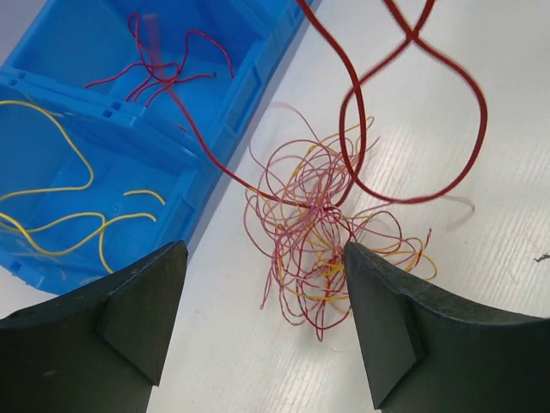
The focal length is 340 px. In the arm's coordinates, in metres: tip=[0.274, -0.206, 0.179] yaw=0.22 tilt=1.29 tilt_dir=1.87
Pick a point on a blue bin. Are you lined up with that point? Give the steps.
Blue bin: pixel (129, 161)
Where the gripper would land if lowered straight down: (323, 297)
Gap right in the image ≈ -0.217 m
Gap up in the image ≈ 0.165 m
Image right, in the arm's axes = (cos(yaw), sin(yaw)) = (cos(0.22), sin(0.22)) = (0.976, 0.218)
Image up, in the arm's axes = (-sin(yaw), cos(yaw)) = (-0.218, 0.976)
Move = gap right × image right + gap up × image up = -0.217 × (0.976, 0.218) + 0.165 × (-0.218, 0.976) = (-0.248, 0.114) m
New position = tip + move = (0.274, -0.206) + (-0.248, 0.114) = (0.026, -0.092) m
Distance to move = √((-0.248)² + 0.114²) = 0.273 m
Lined up (within 0.02 m)? 0.273 ≥ 0.02, so no
